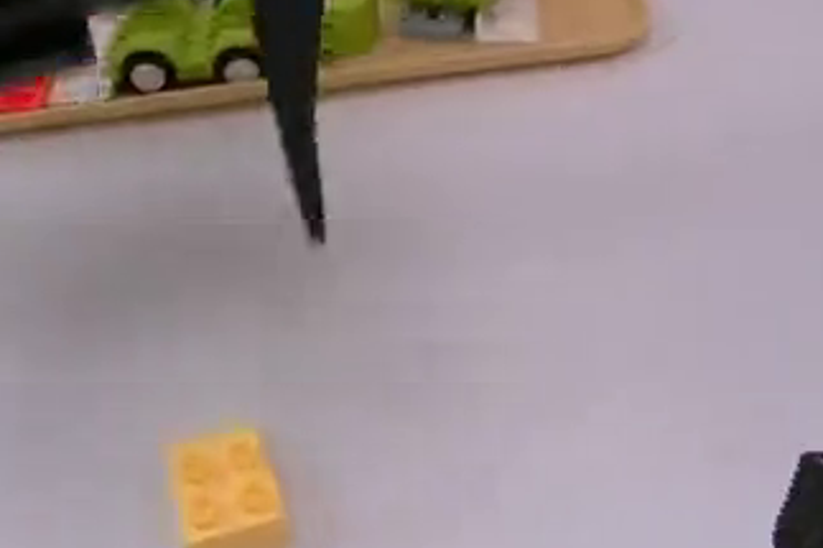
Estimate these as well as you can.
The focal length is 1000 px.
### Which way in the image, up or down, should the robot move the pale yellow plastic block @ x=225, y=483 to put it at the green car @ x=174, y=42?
up

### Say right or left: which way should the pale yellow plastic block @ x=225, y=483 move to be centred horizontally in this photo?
right

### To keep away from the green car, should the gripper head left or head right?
right

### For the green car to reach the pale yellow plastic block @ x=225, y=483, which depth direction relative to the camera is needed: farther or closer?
closer

